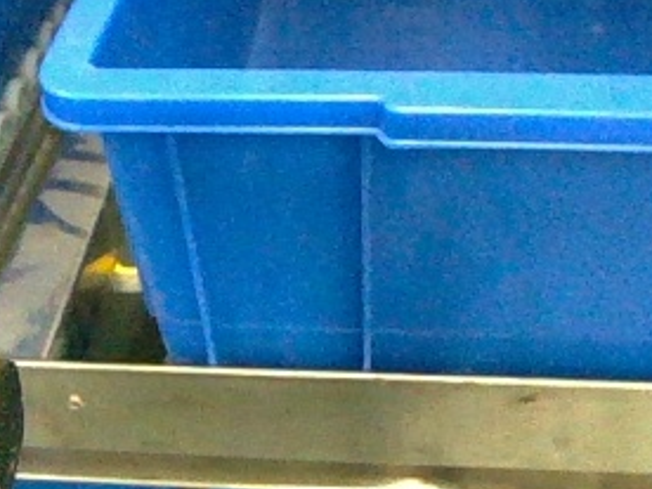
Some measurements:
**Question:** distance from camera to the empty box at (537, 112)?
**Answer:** It's about 28.9 cm away.

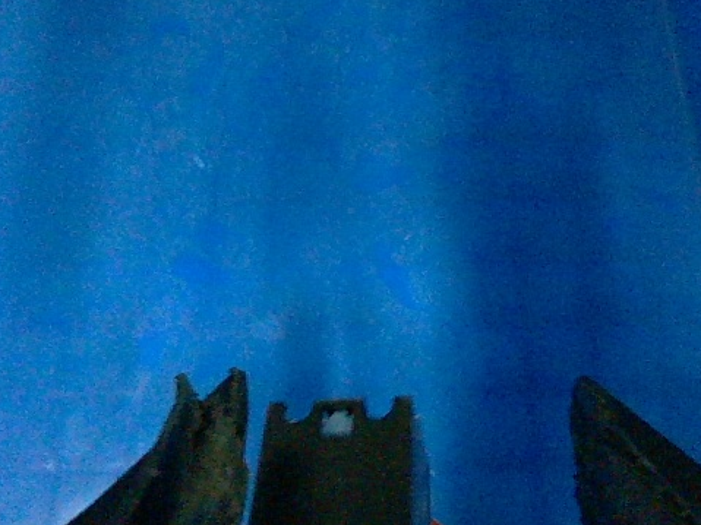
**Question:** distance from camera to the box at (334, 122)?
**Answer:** It's about 25.0 cm away.

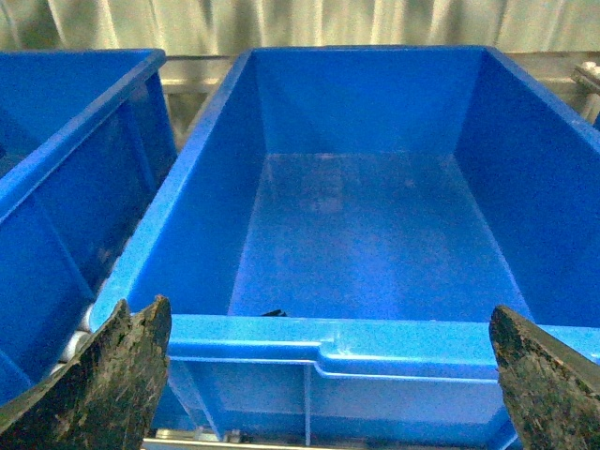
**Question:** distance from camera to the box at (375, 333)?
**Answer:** It's about 16.5 cm away.

